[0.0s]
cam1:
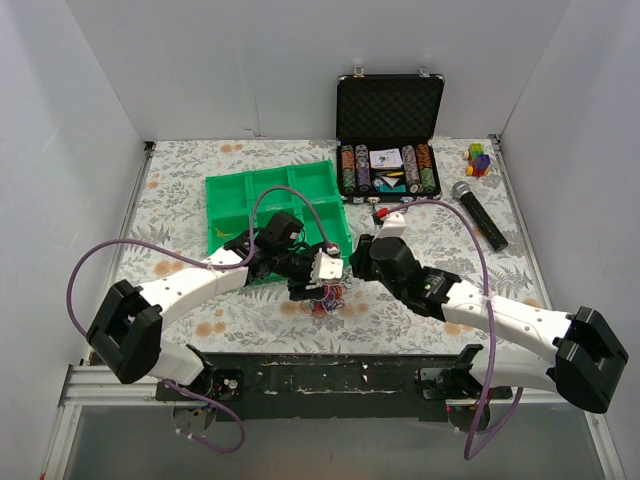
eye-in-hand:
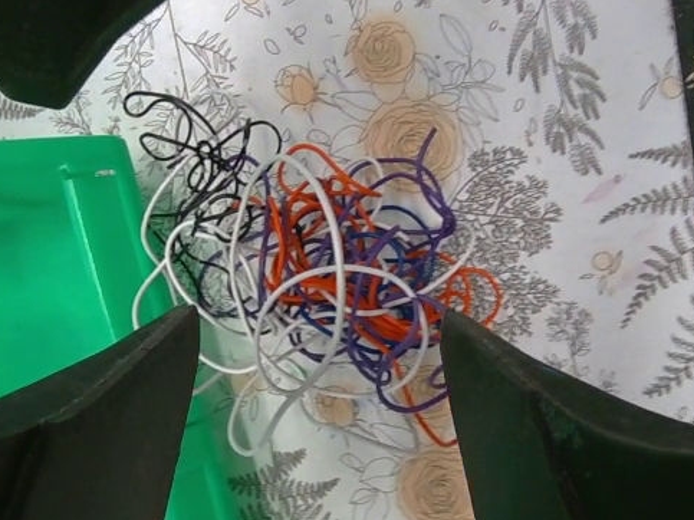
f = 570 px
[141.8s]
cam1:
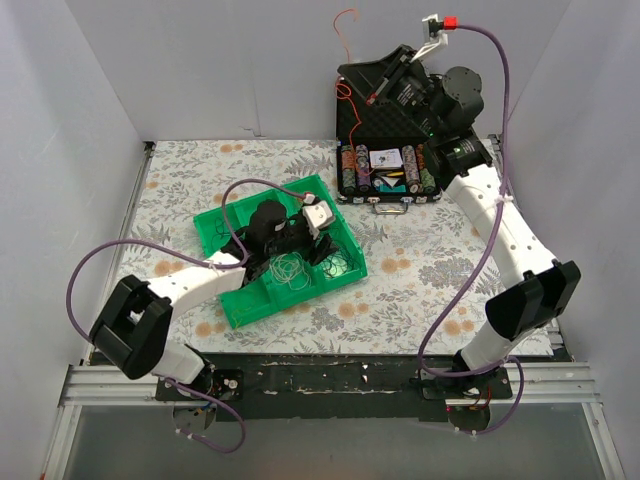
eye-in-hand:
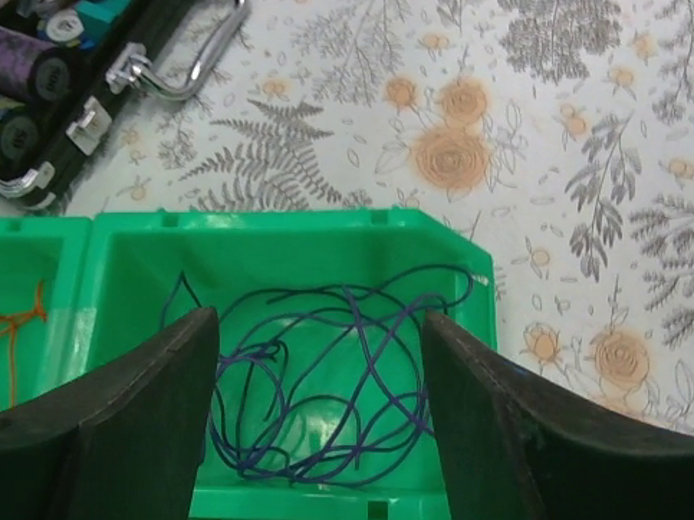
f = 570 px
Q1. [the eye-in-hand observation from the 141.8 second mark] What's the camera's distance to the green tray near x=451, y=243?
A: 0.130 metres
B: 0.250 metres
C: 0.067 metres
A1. B: 0.250 metres

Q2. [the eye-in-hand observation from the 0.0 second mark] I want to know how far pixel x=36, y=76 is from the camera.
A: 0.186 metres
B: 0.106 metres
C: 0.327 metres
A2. B: 0.106 metres

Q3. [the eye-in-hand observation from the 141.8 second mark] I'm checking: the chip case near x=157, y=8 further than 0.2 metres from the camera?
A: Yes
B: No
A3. A: Yes

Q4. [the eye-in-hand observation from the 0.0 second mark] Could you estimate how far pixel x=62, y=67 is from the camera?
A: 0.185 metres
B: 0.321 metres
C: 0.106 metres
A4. C: 0.106 metres

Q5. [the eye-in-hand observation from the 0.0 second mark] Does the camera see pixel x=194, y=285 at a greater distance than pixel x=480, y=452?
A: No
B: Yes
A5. B: Yes

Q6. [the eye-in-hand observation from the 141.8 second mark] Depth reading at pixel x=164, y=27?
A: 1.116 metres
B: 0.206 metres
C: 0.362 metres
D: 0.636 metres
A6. C: 0.362 metres

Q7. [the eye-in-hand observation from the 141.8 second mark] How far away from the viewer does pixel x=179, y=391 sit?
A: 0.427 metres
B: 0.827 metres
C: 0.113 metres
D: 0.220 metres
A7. C: 0.113 metres

